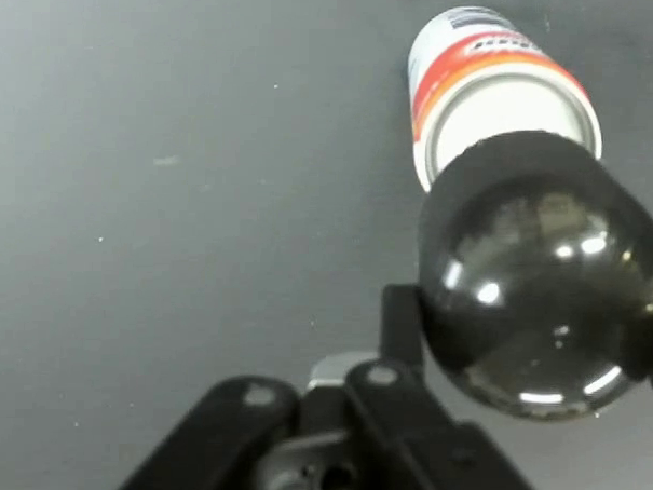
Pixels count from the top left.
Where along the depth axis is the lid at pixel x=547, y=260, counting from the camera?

approx. 14.2 cm

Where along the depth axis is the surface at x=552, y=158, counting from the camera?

approx. 15.9 cm

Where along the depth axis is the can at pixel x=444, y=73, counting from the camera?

approx. 23.2 cm

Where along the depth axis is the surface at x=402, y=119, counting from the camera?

approx. 36.3 cm

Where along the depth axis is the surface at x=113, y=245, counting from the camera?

approx. 39.8 cm

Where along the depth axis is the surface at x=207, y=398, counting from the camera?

approx. 11.8 cm

